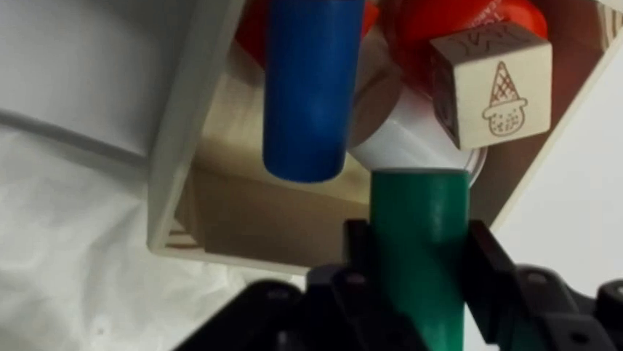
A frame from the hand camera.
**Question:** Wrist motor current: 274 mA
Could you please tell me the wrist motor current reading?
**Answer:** 274 mA

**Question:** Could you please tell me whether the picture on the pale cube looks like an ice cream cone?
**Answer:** Yes, it does.

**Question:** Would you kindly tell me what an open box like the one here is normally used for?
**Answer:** Storing or carrying things.

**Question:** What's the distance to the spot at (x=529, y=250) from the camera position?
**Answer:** 33.8 cm

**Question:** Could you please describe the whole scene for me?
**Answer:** A black gripper holds a green cylinder above an open box on a pale surface. In or over the box are a blue cylinder, some red objects, a white rounded object and a pale cube with a drawing on it. Crinkled white material lies to the left of the box.

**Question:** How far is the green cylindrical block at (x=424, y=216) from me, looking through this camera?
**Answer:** 15.8 cm

